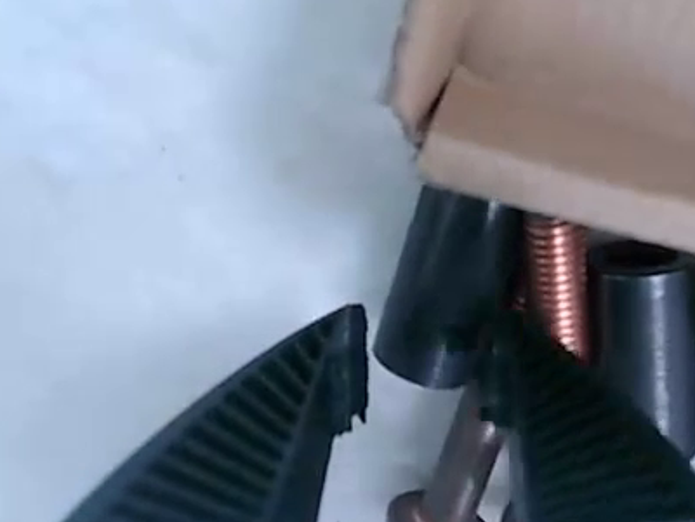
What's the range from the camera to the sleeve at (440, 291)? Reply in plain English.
Maybe 13.3 cm.
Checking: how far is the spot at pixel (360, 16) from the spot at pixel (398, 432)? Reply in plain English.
Roughly 8.2 cm in a straight line.
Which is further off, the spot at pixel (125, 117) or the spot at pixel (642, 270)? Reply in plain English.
I'd go with the spot at pixel (125, 117).
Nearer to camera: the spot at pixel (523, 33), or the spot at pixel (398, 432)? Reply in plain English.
the spot at pixel (523, 33)
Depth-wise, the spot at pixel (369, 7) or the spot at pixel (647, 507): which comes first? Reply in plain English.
That's the spot at pixel (647, 507).
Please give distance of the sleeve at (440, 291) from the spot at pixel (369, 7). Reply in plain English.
5.1 cm
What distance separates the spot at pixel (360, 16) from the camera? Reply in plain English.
The spot at pixel (360, 16) sits about 13.6 cm away.
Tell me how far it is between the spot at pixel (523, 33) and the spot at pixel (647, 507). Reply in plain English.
It comes to 8.0 cm.
